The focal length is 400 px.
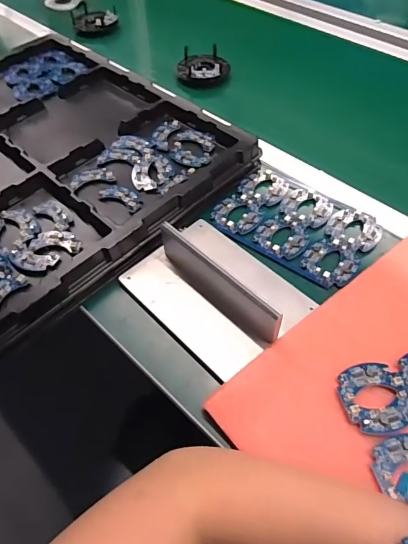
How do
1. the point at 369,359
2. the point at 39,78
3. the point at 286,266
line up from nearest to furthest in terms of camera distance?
the point at 369,359, the point at 286,266, the point at 39,78

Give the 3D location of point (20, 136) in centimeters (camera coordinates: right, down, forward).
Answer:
(-29.9, -22.1, 65.6)

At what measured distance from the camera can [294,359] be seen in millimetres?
405

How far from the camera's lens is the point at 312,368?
40.0 cm

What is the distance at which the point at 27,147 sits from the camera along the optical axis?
64.1 cm

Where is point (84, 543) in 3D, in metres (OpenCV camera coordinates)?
(-0.069, 0.157, 0.233)

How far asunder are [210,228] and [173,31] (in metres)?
1.103

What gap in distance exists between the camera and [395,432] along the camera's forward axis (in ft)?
1.201

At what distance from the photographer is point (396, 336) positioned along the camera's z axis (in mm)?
424

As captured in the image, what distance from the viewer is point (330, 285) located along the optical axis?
1.565 ft

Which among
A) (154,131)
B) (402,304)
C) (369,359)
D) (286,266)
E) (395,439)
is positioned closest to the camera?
(395,439)

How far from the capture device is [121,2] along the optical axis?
131.6 centimetres

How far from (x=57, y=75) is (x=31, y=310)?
509 millimetres

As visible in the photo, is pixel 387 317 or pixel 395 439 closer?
pixel 395 439

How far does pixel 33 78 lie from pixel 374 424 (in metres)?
0.768

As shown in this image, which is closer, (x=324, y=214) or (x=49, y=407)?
(x=324, y=214)

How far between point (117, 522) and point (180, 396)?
0.160m

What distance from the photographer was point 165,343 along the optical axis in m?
0.435

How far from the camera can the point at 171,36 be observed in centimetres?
136.9

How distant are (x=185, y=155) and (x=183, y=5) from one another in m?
0.996

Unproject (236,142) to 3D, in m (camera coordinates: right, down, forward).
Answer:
(0.047, -0.186, 0.582)

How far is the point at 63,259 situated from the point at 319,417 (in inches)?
13.33
